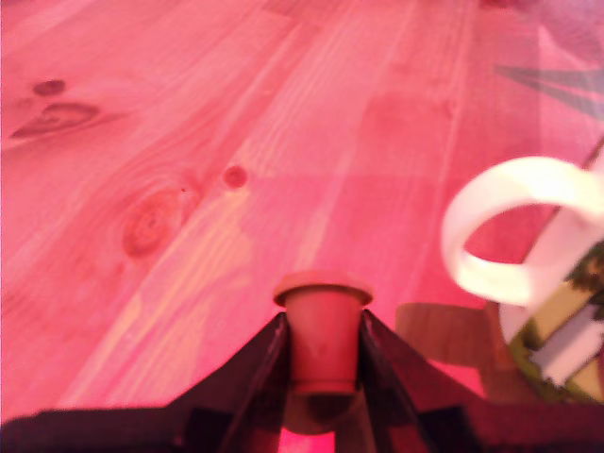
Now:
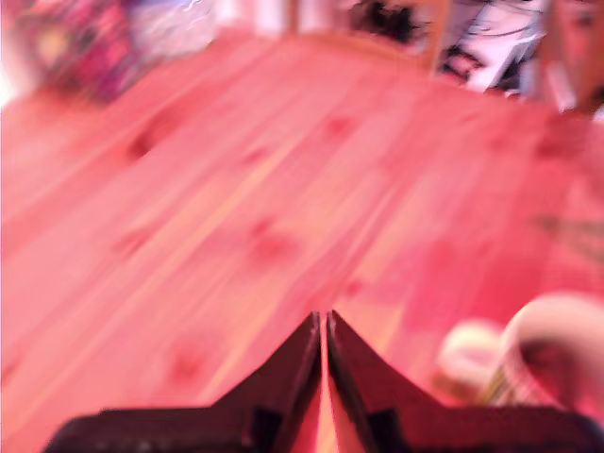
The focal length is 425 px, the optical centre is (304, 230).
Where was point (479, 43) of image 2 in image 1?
out of view
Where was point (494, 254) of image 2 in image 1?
[461, 113]
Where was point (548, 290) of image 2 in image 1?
[552, 156]
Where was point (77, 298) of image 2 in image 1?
out of view
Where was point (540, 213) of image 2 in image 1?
[509, 64]
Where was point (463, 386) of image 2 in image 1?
[463, 318]
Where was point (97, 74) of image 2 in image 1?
out of view
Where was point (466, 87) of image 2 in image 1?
out of view
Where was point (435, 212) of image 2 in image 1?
[364, 64]
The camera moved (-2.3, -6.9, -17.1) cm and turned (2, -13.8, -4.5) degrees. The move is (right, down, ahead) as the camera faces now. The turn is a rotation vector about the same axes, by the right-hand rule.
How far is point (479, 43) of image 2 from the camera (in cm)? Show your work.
Same point in image 1: out of view, so can't triangulate
Depth ≈ 127.8 cm
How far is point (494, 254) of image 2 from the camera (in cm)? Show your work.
Same point in image 1: (461, 113)
Lens distortion: small
Corrected for the turn = (461, 113) rotated by (-2, 13.8, 4.5) degrees = (599, 133)
Disparity in y = 133 - 254 = -121 px
Pixels from centre = 133 - 230 = -97 px
Depth = (focal length * move down - pixels from centre * move ahead) / disparity = (425 * (-6.9) - (-97) * (-17.1)) / (-121) = (-2932.5 - 1658.7) / (-121) = -4591.2 / (-121) = 37.9 cm
